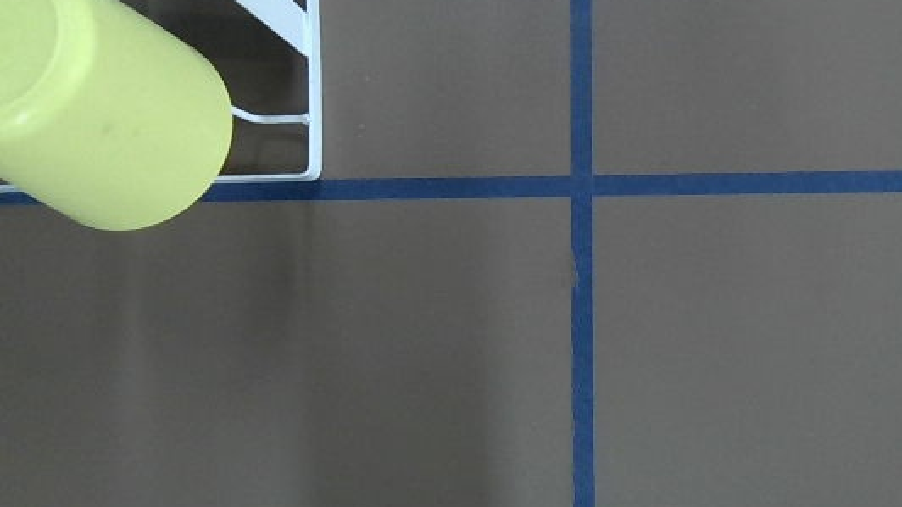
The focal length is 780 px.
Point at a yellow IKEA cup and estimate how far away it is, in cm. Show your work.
Position in the image: (114, 112)
Edges: (30, 194), (138, 14)
Size in pixels = √((138 − 30)² + (194 − 14)²) = 210 px
Real size ≈ 6.5 cm
Depth = focal length × real size ÷ size in pixels = 780 × 6.5 ÷ 210 = 24.1 cm
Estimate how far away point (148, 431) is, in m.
0.363
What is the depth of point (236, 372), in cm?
36.2
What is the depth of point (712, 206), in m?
0.356
